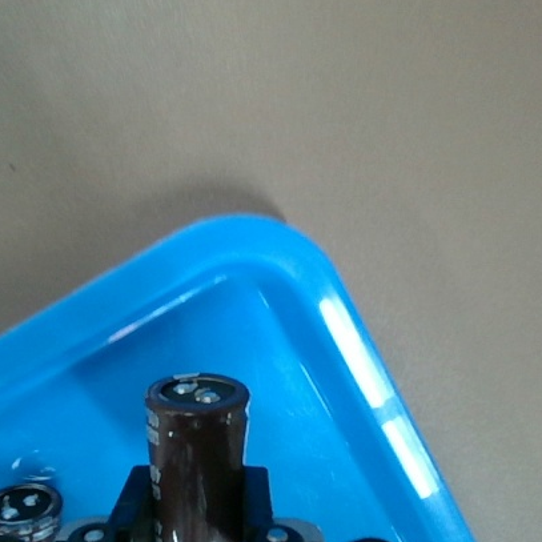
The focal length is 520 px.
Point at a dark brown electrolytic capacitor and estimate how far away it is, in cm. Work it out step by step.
Position in the image: (195, 410)
Edge pixels: (153, 489), (243, 489)
Size in the image = 243 - 153 = 90 px
True size: about 2.5 cm
Depth = focal length * true size / size in the image = 520 * 2.5 / 90 = 14.4 cm
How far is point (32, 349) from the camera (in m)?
0.16
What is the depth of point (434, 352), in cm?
20.5
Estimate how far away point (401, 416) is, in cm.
17.5
